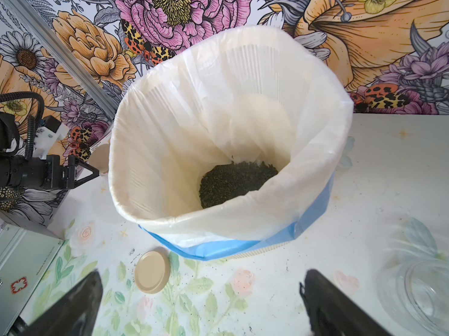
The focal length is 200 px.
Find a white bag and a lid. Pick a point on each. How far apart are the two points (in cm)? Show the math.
White bag: at (244, 98), depth ≈ 35.1 cm
Lid: at (152, 268), depth ≈ 45.4 cm
Difference across the image ≈ 37.3 cm
Depth difference = 45.4 - 35.1 = 10.3 cm
Straight-line distance = sqrt(difference across the image^2 + depth difference^2) = sqrt(37.3^2 + 10.3^2) = 38.7 cm
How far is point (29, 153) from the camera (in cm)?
38.5
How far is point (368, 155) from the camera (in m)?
0.44
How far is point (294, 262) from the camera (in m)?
0.39
